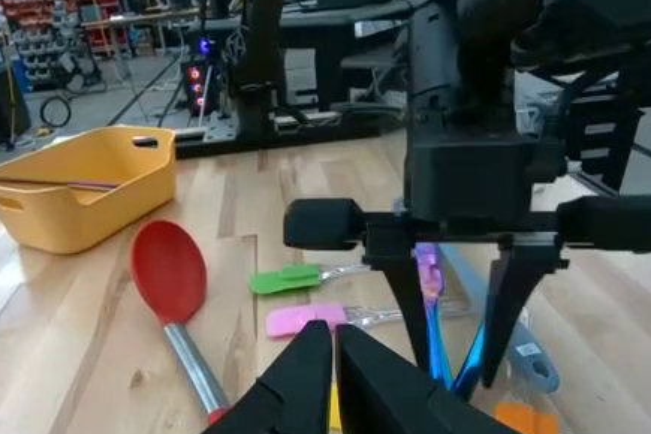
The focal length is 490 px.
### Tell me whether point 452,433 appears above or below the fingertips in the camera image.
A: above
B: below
B

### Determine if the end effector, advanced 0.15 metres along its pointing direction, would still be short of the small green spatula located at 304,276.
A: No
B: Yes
B

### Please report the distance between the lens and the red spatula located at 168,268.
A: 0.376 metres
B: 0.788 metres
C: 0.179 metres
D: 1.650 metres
A

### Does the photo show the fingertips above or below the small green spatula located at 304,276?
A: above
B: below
B

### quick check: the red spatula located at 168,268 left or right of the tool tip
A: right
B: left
B

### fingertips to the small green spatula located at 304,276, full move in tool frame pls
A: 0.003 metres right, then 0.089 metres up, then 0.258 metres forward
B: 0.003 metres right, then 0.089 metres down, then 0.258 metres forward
B

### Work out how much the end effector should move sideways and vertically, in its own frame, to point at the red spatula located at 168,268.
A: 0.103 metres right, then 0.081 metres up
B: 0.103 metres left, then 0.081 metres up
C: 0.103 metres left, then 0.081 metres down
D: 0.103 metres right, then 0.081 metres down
C

